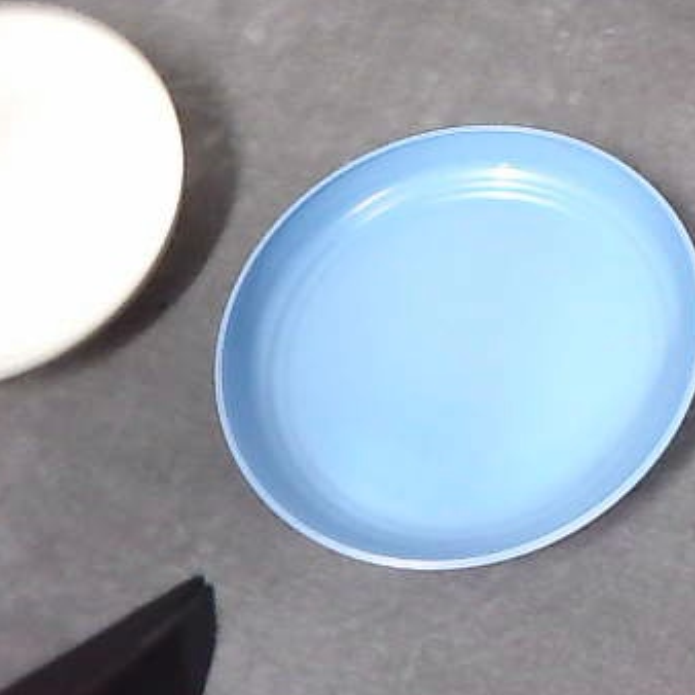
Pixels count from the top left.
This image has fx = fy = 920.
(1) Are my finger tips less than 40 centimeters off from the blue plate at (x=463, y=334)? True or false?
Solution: True
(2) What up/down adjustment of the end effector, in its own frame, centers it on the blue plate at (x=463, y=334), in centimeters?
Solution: Move the gripper 5.0 centimeters down.
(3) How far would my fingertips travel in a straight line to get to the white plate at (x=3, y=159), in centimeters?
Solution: About 43.4 centimeters straight-line.
